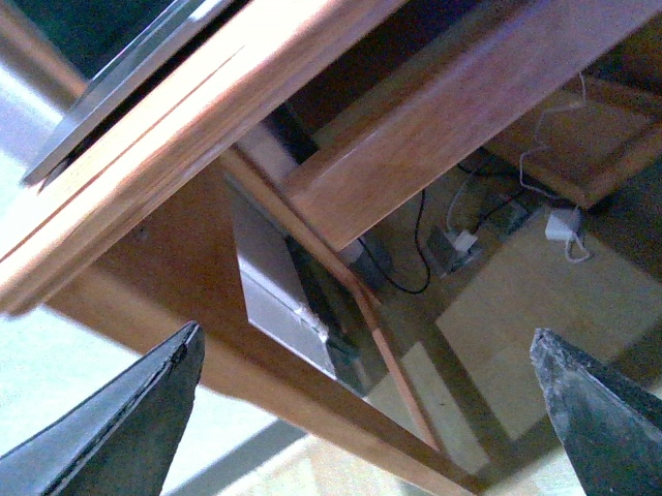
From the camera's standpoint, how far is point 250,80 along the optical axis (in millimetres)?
153

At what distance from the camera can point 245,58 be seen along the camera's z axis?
0.500 feet

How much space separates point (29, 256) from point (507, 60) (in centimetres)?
22.7

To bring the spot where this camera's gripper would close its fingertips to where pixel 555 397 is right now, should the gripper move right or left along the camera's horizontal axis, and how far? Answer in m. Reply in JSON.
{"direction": "right", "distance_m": 0.042}

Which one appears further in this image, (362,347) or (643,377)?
(362,347)

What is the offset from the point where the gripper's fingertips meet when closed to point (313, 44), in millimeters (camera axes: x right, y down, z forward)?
(-15, -99, 51)

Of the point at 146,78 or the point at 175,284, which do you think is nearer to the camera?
the point at 146,78

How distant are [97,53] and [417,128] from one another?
322 mm

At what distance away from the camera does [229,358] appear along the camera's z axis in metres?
0.265

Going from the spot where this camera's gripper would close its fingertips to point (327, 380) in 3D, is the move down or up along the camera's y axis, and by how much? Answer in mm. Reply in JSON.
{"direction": "down", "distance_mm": 92}

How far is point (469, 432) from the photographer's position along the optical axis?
0.740 m

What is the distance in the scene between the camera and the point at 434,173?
20.8cm

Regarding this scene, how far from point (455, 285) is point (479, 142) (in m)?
0.763

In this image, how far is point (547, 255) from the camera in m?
0.847

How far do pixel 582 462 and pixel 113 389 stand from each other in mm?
94

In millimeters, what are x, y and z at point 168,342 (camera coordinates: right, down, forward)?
(-35, 19, 88)

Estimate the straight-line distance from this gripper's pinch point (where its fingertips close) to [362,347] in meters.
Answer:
0.857

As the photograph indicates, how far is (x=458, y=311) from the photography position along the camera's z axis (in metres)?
0.886

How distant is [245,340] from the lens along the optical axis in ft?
0.939

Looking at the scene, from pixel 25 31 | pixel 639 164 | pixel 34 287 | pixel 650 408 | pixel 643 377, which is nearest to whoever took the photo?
pixel 650 408

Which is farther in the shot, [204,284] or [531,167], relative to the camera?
[531,167]

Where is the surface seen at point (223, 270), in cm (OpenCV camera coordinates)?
(-8.2, 1.3, 31.8)

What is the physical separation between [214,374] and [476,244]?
81.3 centimetres

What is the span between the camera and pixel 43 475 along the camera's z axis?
0.056 meters

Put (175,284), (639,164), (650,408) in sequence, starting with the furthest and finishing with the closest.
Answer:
(639,164)
(175,284)
(650,408)

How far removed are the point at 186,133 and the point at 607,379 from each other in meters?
0.151

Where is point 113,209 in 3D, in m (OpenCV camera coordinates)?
(-0.088, -0.018, 0.167)
